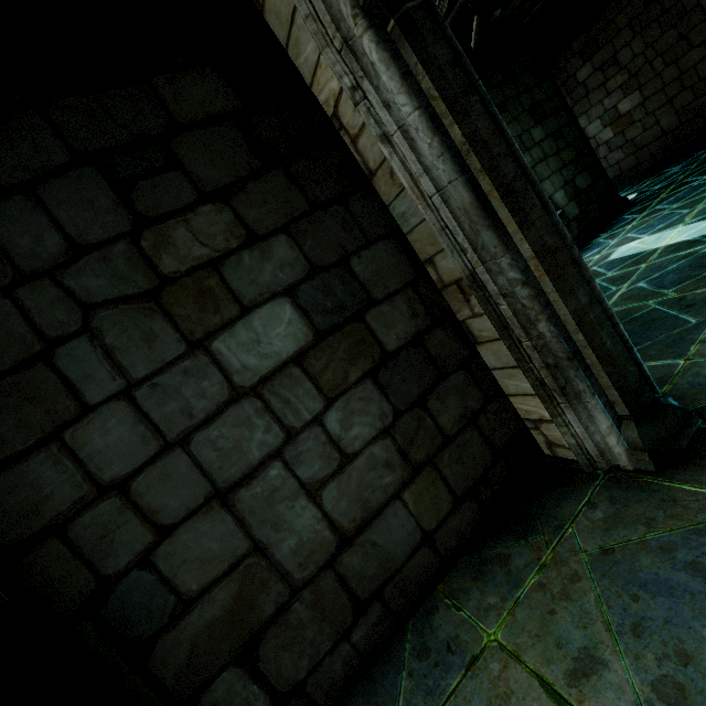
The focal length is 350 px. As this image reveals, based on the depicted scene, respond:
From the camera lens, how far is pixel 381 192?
2.46 m

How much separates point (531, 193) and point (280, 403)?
6.13 ft

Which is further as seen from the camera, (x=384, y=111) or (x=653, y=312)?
(x=653, y=312)

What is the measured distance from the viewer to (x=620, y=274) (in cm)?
501

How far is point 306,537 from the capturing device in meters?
2.04

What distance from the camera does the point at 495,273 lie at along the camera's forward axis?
6.95ft

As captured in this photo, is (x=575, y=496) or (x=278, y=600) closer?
(x=278, y=600)

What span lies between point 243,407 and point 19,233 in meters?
1.37

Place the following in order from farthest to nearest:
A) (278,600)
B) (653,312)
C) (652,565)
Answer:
(653,312), (278,600), (652,565)

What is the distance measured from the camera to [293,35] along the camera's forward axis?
2227mm

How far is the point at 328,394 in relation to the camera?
2.18 meters

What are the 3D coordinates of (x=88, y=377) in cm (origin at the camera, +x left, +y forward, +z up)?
(132, 177, -12)

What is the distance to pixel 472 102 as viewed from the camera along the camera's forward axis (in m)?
1.92

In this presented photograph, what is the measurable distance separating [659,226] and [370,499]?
6747mm

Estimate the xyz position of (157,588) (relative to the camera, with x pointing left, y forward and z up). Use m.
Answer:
(0.98, 1.76, -1.17)

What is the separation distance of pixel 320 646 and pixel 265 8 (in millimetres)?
3910

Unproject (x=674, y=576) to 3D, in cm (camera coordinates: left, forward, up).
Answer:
(-144, 158, -100)

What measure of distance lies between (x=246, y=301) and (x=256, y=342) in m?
0.25

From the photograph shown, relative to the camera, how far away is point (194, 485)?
1867mm

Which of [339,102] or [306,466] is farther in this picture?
[339,102]

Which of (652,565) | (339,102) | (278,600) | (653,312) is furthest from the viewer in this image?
(653,312)

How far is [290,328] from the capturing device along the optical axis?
84.4 inches

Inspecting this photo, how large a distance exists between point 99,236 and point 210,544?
1.71 m
